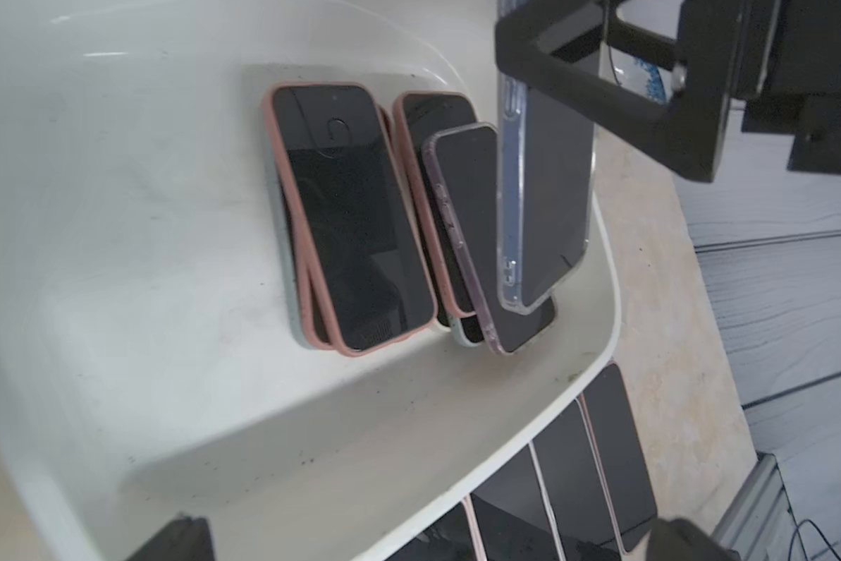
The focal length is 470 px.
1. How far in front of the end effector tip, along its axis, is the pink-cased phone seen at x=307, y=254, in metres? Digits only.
0.166
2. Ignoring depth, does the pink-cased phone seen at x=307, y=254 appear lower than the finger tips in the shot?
no
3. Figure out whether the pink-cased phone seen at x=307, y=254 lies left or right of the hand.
left
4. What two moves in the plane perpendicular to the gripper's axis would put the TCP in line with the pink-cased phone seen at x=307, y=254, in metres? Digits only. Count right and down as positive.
[-0.056, 0.026]
